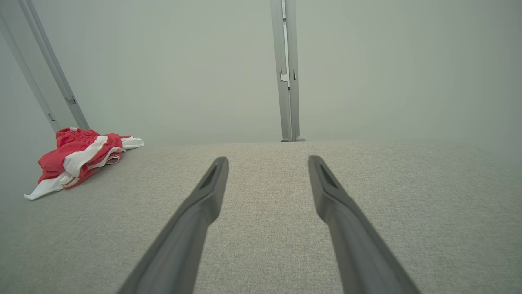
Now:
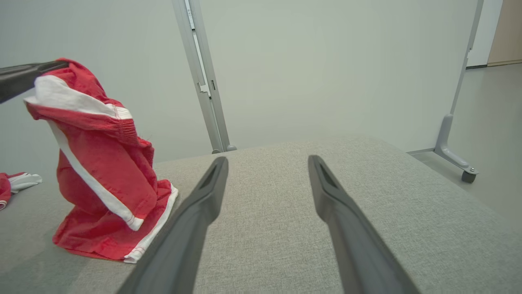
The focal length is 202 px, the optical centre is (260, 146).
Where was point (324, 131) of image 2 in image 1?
[407, 136]
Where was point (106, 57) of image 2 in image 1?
[202, 43]
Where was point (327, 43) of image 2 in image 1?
[429, 36]
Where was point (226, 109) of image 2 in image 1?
[302, 100]
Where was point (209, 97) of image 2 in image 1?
[288, 88]
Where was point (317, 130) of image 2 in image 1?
[400, 134]
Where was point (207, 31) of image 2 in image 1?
[297, 22]
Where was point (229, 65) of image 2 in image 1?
[314, 55]
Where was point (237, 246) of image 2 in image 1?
hidden
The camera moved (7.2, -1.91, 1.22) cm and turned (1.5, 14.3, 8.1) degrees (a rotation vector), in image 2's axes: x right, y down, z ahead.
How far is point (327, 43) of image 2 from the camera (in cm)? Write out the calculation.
Match in image 1: (429, 36)
Lens distortion: too large to triangulate
Estimated depth ~ 69.6 cm
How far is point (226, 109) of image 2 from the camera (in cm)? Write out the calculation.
Match in image 1: (302, 100)
Lens distortion: small
Without the rotation = (302, 100) rotated by (-1.5, -14.3, -8.1) degrees = (245, 104)
Parallax in x = 245 - 226 = 19 px
Pixels from centre = 245 - 260 = -15 px
Depth = (focal length * move right - pixels from centre * move ahead) / parallax = (202 * 7.2 - (-15) * 1.22) / 19 = (1454.4 - (-18.3)) / 19 = 1472.7 / 19 = 77.5 cm
